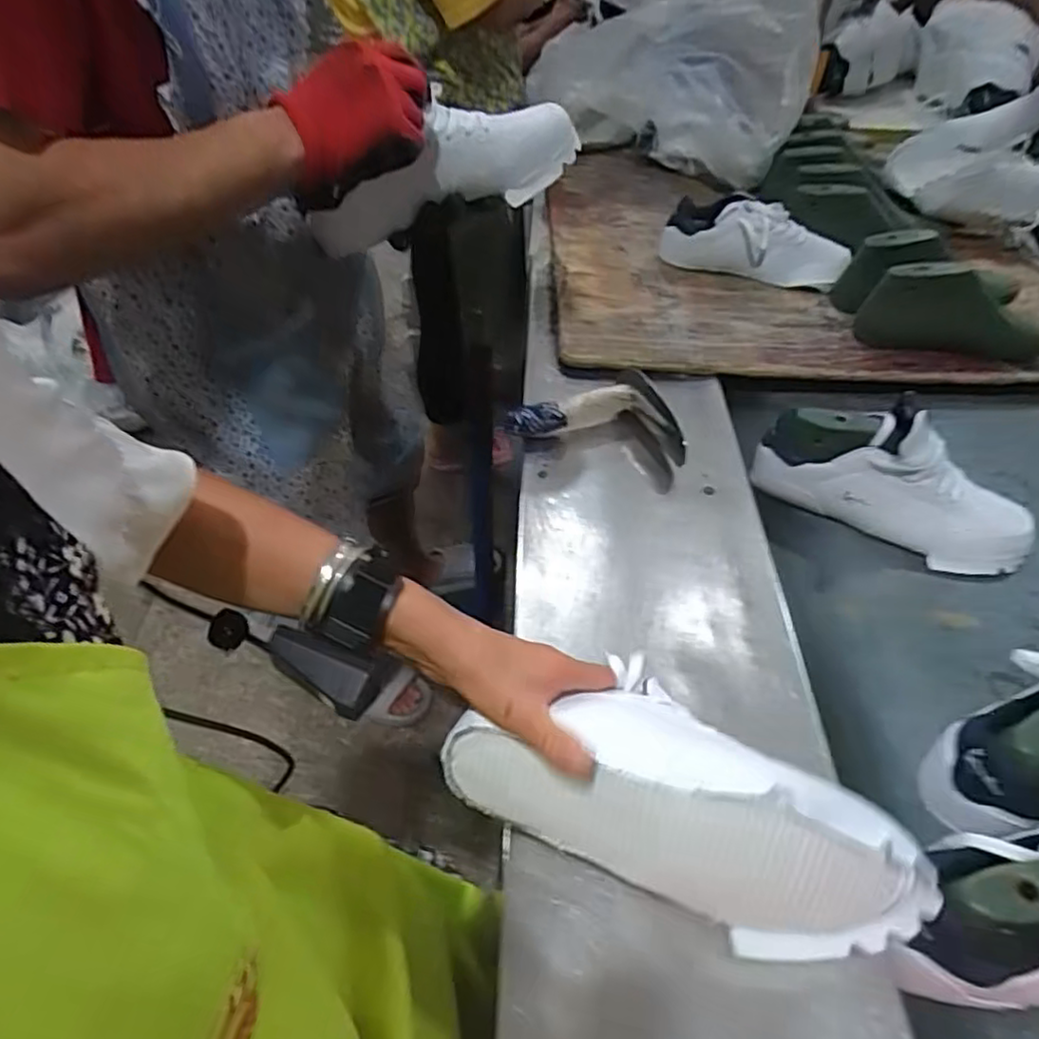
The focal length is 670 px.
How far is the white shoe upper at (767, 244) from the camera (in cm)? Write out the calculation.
Endpoints: (666, 222), (851, 258)
True span ≈ 27.5 cm
Apparent span = sqrt((851 - 666)^2 + (258 - 222)^2) = 188 px
Depth = focal length * true span / apparent span = 670 * 27.5 / 188 = 98.0 cm
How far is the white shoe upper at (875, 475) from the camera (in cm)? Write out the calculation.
Endpoints: (776, 416), (1035, 536)
True span ≈ 28.4 cm
Apparent span = sqrt((1035 - 776)^2 + (536 - 416)^2) = 285 px
Depth = focal length * true span / apparent span = 670 * 28.4 / 285 = 66.8 cm
